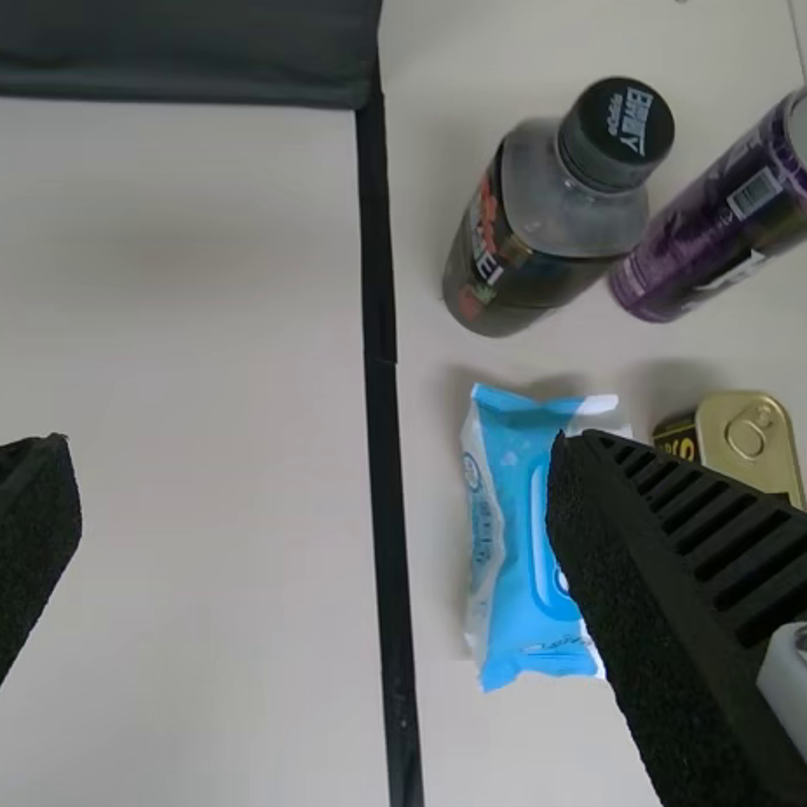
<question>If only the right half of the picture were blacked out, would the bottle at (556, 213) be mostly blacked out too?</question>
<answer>Yes.</answer>
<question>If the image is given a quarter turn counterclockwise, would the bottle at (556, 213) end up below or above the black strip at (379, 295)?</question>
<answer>Above.</answer>
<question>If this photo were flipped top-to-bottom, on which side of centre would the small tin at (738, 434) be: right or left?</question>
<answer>Right.</answer>
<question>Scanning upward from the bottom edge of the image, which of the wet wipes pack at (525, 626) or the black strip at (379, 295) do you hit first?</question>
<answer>The wet wipes pack.</answer>
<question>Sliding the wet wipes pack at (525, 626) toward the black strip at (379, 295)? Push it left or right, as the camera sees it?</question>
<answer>Left.</answer>
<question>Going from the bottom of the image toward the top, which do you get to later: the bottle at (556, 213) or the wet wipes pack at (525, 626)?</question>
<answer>The bottle.</answer>
